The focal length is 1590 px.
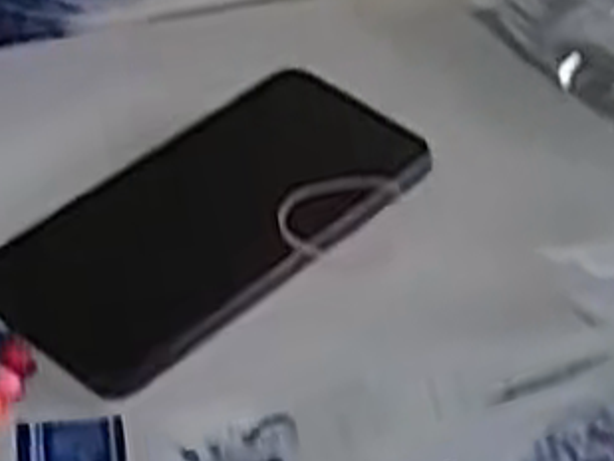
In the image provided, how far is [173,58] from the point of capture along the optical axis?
25.83 inches

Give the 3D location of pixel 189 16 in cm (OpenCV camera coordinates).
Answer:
(-4.9, -8.9, 65.6)

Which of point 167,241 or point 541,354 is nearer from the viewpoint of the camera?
point 541,354

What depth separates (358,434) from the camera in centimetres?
43.4

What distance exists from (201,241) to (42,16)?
138 millimetres

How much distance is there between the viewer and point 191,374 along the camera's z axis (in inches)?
19.77

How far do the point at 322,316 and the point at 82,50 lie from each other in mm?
204

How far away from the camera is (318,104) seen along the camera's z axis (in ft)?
1.904

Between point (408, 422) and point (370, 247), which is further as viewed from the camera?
point (370, 247)

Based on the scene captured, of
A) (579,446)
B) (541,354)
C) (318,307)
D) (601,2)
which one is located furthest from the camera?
(601,2)

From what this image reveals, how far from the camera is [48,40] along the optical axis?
25.87 inches

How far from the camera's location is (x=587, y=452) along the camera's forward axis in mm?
409

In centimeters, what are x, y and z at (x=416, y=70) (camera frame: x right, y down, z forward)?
(4.5, -6.5, 64.6)

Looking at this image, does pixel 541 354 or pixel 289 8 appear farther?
pixel 289 8

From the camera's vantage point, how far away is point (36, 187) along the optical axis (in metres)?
0.665

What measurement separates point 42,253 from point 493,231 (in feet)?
0.521

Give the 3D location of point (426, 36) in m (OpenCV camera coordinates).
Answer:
(0.051, -0.082, 0.671)

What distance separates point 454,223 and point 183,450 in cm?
15.7

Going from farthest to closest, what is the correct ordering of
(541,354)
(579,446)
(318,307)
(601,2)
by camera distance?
(601,2) → (318,307) → (541,354) → (579,446)

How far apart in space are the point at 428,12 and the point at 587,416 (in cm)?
30.1

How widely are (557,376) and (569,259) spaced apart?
0.257ft

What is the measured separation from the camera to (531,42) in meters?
0.646

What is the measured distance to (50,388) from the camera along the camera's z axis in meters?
0.498
